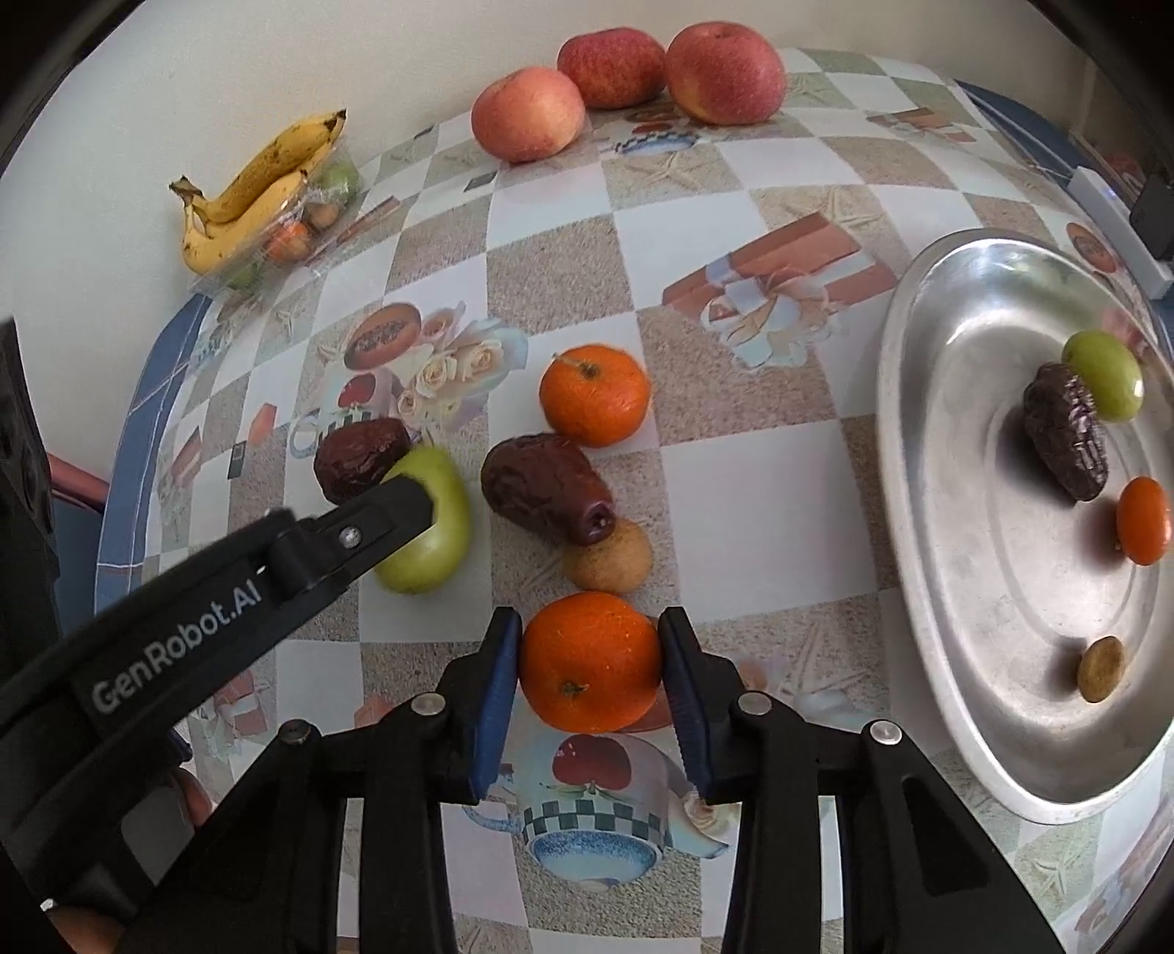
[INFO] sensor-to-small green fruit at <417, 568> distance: 13.3 cm
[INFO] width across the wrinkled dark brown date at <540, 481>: 2.9 cm
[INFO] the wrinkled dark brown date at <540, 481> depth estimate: 12.5 cm
